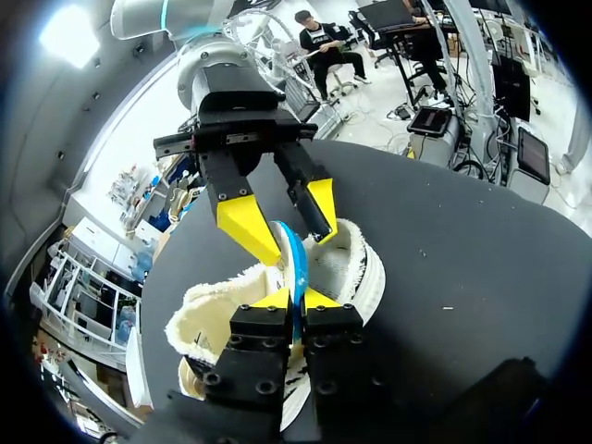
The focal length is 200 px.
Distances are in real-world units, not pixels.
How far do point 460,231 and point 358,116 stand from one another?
2024 millimetres

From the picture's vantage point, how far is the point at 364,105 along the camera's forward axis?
182.0 centimetres

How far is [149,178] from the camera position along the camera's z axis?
331.2 cm

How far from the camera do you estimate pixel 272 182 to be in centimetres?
33.1

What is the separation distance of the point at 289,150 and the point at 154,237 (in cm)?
376.7

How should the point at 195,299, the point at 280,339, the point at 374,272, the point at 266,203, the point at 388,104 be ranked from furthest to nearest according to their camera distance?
the point at 388,104 → the point at 266,203 → the point at 374,272 → the point at 195,299 → the point at 280,339

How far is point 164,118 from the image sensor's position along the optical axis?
3.02 meters

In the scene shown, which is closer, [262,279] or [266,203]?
[262,279]

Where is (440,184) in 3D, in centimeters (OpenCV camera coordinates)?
(14.3, -3.3, 15.6)

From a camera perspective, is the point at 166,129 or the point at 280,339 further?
the point at 166,129

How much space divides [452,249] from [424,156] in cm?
90.9

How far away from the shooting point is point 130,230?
2983 millimetres

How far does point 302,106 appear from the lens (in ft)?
5.49

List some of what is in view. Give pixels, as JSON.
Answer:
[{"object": "blue insole", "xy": [295, 254]}]

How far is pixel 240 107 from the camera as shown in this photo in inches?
5.21

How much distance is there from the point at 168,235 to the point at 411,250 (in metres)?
1.61

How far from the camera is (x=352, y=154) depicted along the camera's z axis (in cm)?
25.5

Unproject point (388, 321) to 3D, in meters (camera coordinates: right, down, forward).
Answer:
(0.070, 0.080, 0.124)
